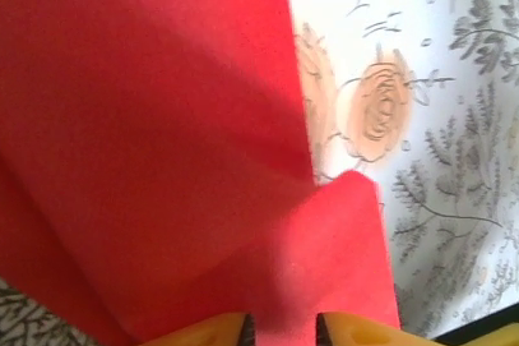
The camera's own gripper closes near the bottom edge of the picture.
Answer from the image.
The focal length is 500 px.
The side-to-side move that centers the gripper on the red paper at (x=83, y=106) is 2.8 cm left.
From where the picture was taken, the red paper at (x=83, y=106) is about 6.7 cm away.
